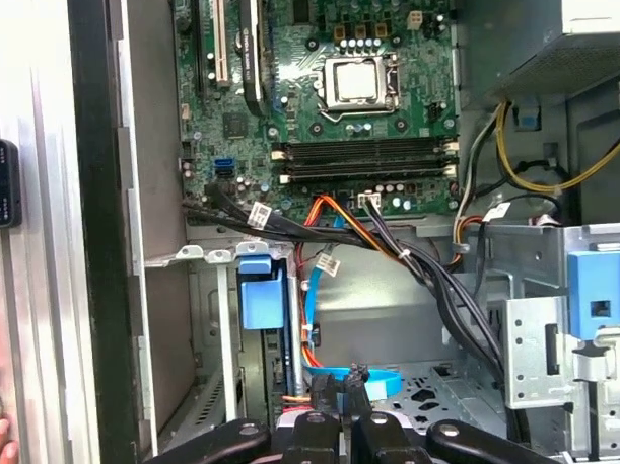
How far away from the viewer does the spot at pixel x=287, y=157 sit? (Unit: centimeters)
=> 34.3 centimeters.
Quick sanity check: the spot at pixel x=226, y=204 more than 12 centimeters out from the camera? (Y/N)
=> Y.
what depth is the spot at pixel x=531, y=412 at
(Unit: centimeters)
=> 24.2 centimeters.
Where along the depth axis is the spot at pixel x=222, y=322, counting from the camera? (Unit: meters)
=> 0.221 meters.
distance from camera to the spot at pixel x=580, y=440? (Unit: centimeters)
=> 22.0 centimeters.
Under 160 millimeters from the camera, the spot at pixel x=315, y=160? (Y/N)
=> N.
